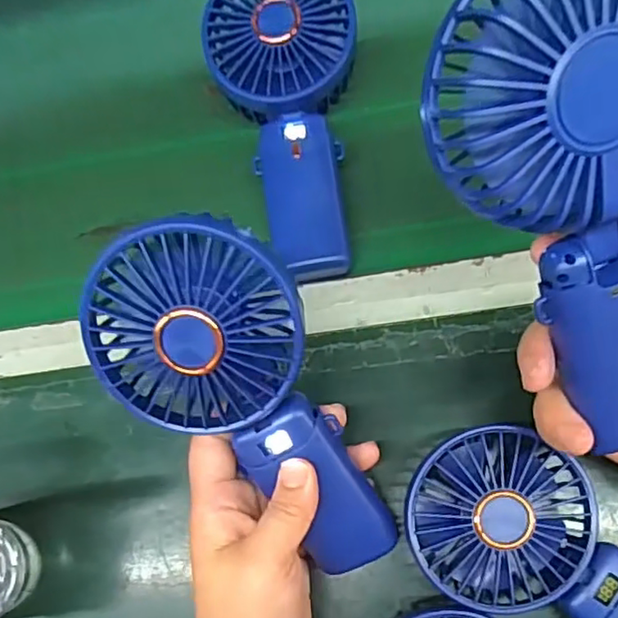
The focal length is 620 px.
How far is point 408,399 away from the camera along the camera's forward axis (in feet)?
1.14

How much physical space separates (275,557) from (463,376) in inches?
6.12

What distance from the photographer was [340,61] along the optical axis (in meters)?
0.39

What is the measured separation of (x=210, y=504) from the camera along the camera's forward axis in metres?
0.26

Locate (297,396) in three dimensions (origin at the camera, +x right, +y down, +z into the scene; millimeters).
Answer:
(-5, 45, 282)

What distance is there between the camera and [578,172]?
0.693 feet

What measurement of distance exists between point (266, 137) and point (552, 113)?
0.710 feet

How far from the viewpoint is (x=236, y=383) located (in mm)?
257

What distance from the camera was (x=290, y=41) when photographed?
1.287 ft

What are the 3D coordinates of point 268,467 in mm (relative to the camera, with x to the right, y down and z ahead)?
(-19, 75, 271)

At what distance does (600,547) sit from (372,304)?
0.583 ft

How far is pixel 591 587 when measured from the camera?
274 millimetres

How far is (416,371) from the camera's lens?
1.148 feet

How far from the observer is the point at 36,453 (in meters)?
0.36

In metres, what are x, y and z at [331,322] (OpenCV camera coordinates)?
(0.013, 0.015, 0.368)

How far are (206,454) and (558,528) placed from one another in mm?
178
